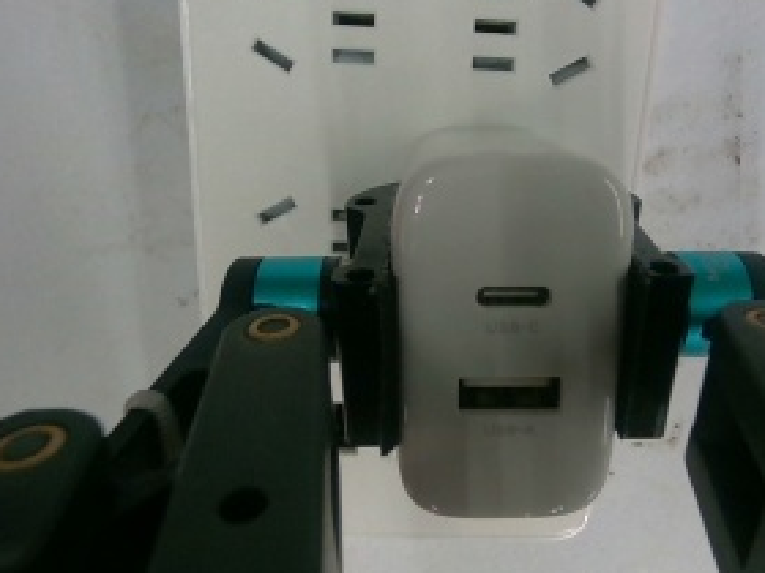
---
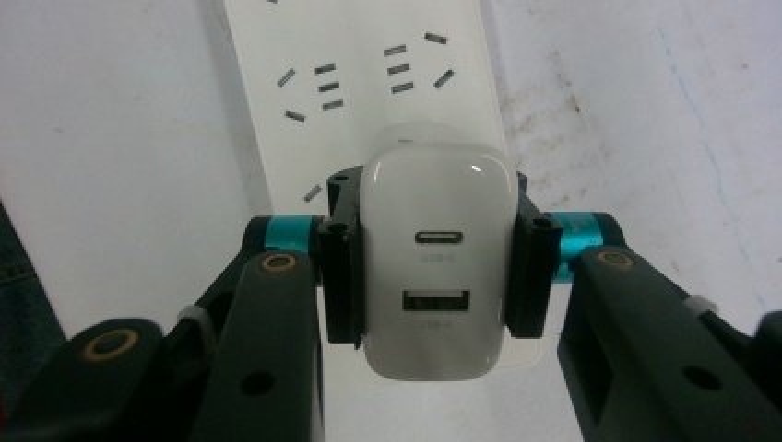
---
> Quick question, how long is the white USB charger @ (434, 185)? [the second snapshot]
57 millimetres end to end.
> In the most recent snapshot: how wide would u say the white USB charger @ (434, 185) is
Best guess: 32 millimetres.
